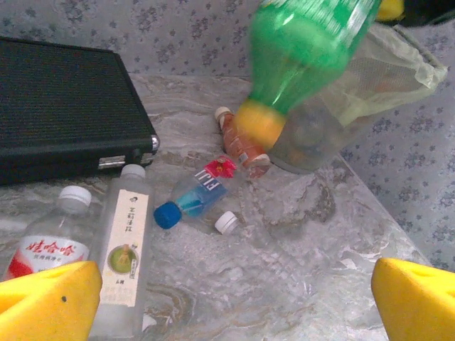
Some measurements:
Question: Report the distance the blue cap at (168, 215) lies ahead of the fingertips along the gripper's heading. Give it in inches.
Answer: 8.5 in along the approach axis.

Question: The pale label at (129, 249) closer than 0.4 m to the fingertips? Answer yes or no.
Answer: yes

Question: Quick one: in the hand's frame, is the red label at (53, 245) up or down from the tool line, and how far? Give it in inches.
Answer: The TCP, moving up or down in the end effector's frame to center on the red label at (53, 245), needs to go 3.8 in down.

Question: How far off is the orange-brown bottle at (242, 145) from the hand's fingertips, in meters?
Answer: That's about 0.388 m.

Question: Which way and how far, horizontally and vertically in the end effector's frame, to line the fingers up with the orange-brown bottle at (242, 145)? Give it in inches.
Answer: You'd move 0.5 in to the right and 3.7 in down.

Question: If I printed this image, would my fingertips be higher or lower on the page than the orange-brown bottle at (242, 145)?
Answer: The fingertips are lower in the image.

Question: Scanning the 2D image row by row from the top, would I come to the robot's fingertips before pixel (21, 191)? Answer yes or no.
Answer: No.

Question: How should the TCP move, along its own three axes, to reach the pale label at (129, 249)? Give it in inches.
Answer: Using the gripper's own axes, the move from the fingertips to the pale label at (129, 249) is 4.2 in to the left, 4.8 in down and 5.9 in forward.

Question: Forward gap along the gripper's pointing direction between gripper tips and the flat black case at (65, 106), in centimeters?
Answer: 27.2 cm from the fingertips.

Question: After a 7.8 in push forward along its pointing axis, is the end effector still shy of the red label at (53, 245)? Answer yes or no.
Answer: no

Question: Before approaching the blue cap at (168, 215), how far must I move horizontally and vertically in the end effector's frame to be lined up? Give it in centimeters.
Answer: In the tool frame, pointing the fingers straight at the blue cap at (168, 215) calls for a shift of 8.1 cm to the left and 12.6 cm down.

